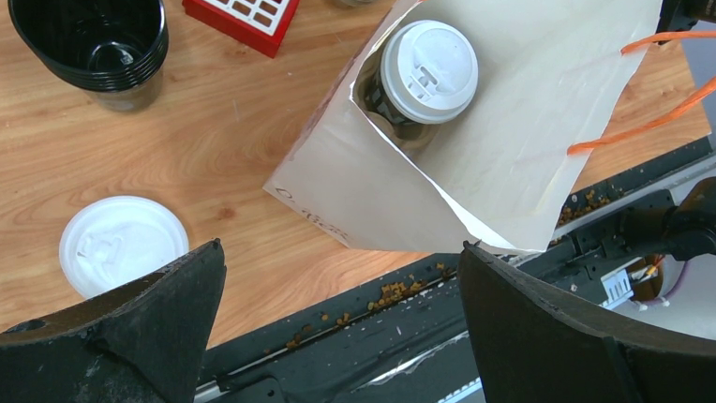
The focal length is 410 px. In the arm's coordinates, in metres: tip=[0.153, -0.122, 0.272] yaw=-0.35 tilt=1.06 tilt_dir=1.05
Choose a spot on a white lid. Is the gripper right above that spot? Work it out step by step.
White lid: at (123, 237)
Where the gripper would land: (259, 256)
Gap right in the picture ≈ -0.116 m
Gap up in the picture ≈ 0.013 m
Picture right, in the arm's axes = (cos(yaw), sin(yaw)) = (cos(-0.35), sin(-0.35)) = (0.939, -0.343)
Picture up, in the arm's axes = (-sin(yaw), cos(yaw)) = (0.343, 0.939)
Move = gap right * picture right + gap up * picture up = -0.116 * (0.939, -0.343) + 0.013 * (0.343, 0.939) = (-0.104, 0.052) m
New position = tip + move = (0.153, -0.122) + (-0.104, 0.052) = (0.049, -0.070) m
Length of the move = sqrt((-0.104)^2 + 0.052^2) = 0.116 m
Lined up (within 0.02 m)? 0.116 >= 0.02, so no
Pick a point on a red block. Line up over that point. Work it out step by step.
Red block: at (242, 3)
Where the gripper would land: (259, 256)
Gap right in the picture ≈ -0.031 m
Gap up in the picture ≈ 0.241 m
Picture right, in the arm's axes = (cos(yaw), sin(yaw)) = (cos(-0.35), sin(-0.35)) = (0.939, -0.343)
Picture up, in the arm's axes = (-sin(yaw), cos(yaw)) = (0.343, 0.939)
Move = gap right * picture right + gap up * picture up = -0.031 * (0.939, -0.343) + 0.241 * (0.343, 0.939) = (0.054, 0.237) m
New position = tip + move = (0.153, -0.122) + (0.054, 0.237) = (0.207, 0.115) m
Length of the move = sqrt(0.054^2 + 0.237^2) = 0.243 m
Lined up already (within 0.02 m)? 0.243 >= 0.02, so no
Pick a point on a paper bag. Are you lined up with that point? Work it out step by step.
Paper bag: at (548, 25)
Where the gripper would land: (259, 256)
Gap right in the picture ≈ 0.192 m
Gap up in the picture ≈ 0.180 m
Picture right, in the arm's axes = (cos(yaw), sin(yaw)) = (cos(-0.35), sin(-0.35)) = (0.939, -0.343)
Picture up, in the arm's axes = (-sin(yaw), cos(yaw)) = (0.343, 0.939)
Move = gap right * picture right + gap up * picture up = 0.192 * (0.939, -0.343) + 0.180 * (0.343, 0.939) = (0.242, 0.103) m
New position = tip + move = (0.153, -0.122) + (0.242, 0.103) = (0.395, -0.019) m
Length of the move = sqrt(0.242^2 + 0.103^2) = 0.263 m
Lined up (within 0.02 m)? 0.263 >= 0.02, so no
